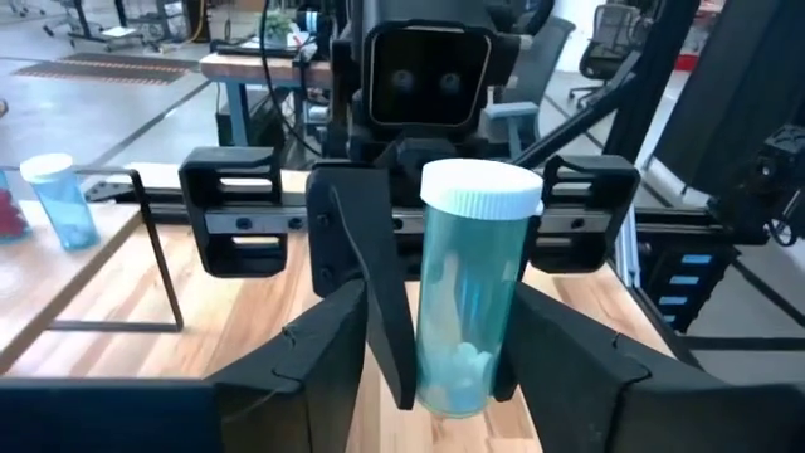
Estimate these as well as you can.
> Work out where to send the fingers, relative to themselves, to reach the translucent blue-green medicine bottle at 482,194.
0.6cm right, 3.3cm up, 1.5cm back
